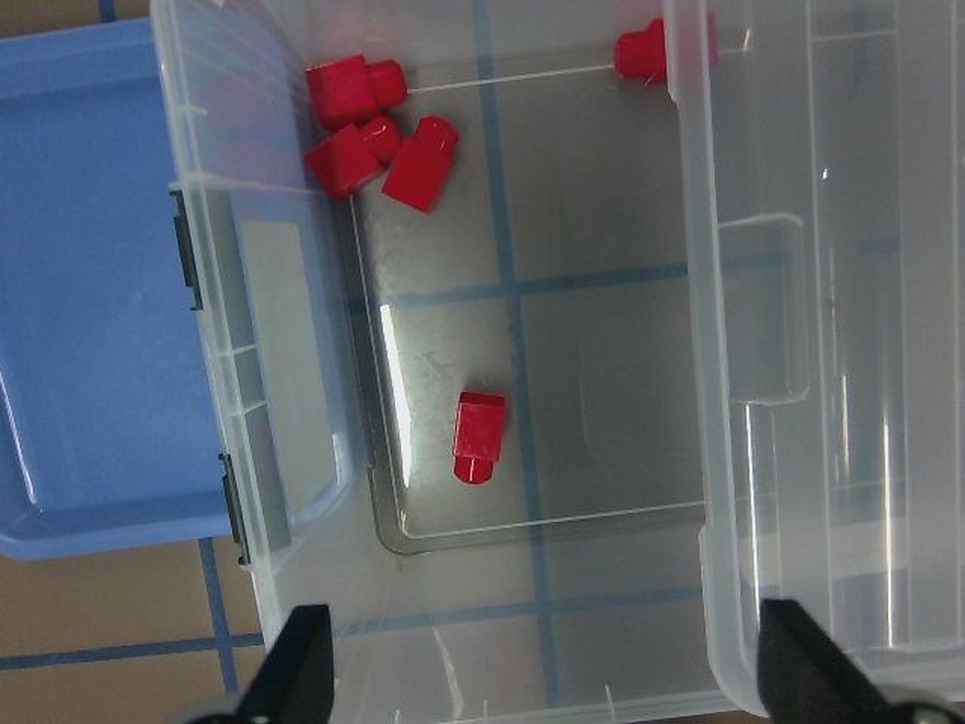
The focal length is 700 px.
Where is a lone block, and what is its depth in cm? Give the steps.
Position in the image: (478, 438)
Edges: (472, 485), (485, 393)
Size in the image = √((485 - 472)² + (485 - 393)²) = 93 px
Physical size ≈ 6.1 cm
Depth = focal length × physical size / size in the image = 700 × 6.1 / 93 = 45.9 cm
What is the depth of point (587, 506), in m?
0.500
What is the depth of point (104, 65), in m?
0.418
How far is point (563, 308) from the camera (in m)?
0.475
